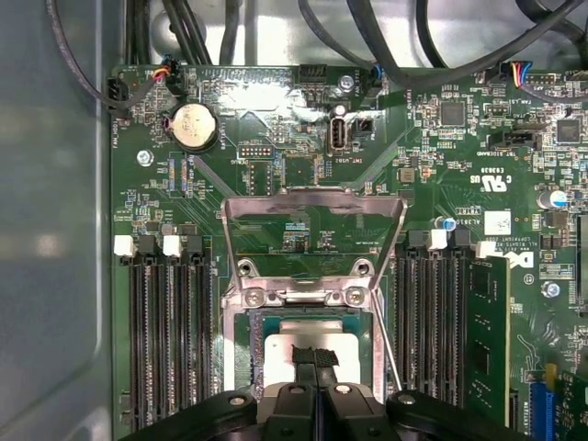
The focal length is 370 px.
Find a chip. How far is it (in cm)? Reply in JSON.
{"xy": [452, 110], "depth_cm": 17.7}
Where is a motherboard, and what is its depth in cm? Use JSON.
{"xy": [282, 176], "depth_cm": 17.5}
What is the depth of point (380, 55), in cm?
14.2
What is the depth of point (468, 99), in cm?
17.8
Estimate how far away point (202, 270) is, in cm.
17.1
